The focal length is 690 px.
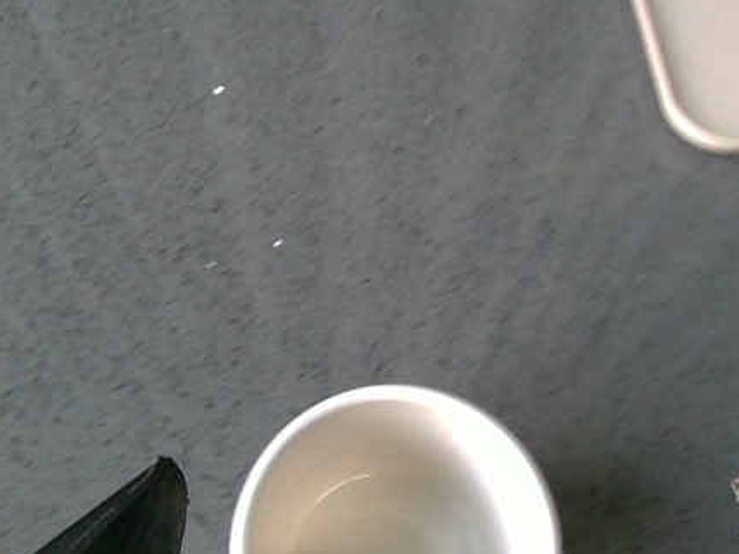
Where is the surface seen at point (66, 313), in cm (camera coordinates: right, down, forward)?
(-13.5, 1.7, 31.1)

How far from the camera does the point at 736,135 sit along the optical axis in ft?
1.252

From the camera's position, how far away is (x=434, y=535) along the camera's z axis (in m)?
0.266

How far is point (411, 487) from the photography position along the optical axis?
0.900 ft

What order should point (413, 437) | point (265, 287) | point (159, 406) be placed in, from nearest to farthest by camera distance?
point (413, 437)
point (159, 406)
point (265, 287)

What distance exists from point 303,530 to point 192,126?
214 mm

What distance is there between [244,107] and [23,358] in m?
0.167

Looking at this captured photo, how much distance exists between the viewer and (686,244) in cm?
34.6

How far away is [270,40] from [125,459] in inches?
9.62

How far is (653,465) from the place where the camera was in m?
0.288

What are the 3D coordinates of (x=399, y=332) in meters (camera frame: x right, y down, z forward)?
(0.014, 0.026, 0.313)

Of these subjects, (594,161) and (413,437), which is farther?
(594,161)

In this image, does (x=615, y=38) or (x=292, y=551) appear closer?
(x=292, y=551)

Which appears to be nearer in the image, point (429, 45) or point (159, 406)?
point (159, 406)

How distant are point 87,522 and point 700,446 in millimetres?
281

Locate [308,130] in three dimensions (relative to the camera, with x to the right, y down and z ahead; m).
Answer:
(-0.032, -0.076, 0.369)

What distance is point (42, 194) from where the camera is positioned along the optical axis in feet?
1.119

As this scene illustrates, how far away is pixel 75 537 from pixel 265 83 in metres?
0.334

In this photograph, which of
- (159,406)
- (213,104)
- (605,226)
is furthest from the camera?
(213,104)

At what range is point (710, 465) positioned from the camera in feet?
0.947

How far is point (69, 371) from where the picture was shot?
298mm

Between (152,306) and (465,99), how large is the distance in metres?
0.201

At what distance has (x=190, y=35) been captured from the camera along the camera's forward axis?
1.314 feet
